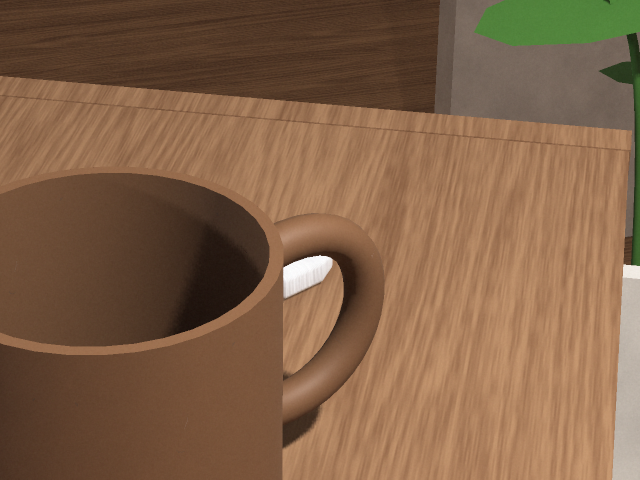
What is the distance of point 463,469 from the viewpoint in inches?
18.43

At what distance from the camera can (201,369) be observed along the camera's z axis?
38.4 centimetres

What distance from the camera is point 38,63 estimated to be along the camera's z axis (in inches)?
130.37

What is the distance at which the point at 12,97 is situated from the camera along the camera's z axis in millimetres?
638

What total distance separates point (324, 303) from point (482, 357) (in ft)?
0.161

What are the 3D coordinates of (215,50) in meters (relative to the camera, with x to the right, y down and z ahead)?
(-0.183, -0.333, 3.367)

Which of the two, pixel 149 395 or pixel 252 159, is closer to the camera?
pixel 149 395

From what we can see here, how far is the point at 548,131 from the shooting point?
0.621 m

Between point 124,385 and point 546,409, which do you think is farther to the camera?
point 546,409

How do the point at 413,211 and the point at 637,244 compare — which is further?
the point at 637,244

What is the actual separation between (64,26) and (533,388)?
3.020 meters

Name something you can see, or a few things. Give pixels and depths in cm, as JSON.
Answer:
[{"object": "mug", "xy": [154, 285], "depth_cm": 45.1}]

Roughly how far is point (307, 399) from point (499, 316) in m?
0.089

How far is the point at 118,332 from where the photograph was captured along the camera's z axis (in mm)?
459

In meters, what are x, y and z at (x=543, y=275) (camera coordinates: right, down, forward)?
(0.064, 0.010, 0.546)

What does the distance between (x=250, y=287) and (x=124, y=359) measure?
0.062 metres

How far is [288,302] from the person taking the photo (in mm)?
532

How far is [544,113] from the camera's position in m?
2.674
